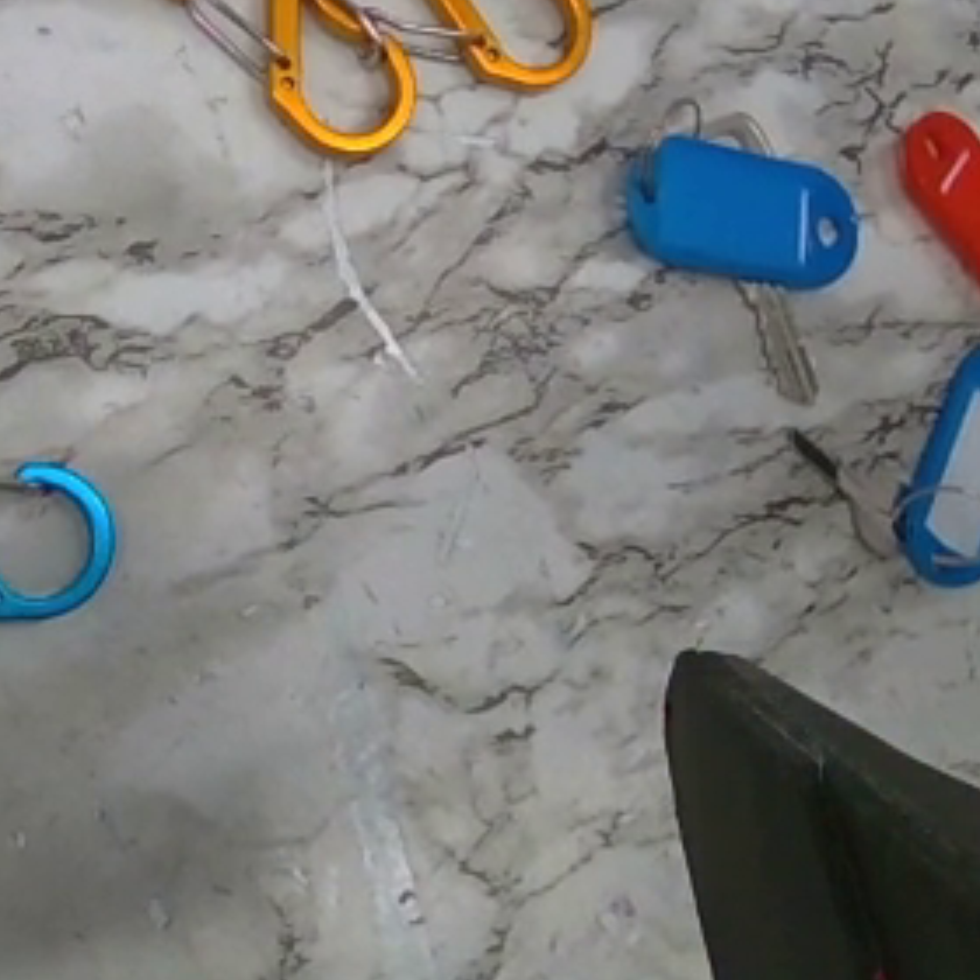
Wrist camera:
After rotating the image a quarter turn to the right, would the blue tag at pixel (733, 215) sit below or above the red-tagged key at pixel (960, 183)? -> above
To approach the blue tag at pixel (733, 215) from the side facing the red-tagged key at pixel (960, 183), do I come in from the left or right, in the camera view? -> right
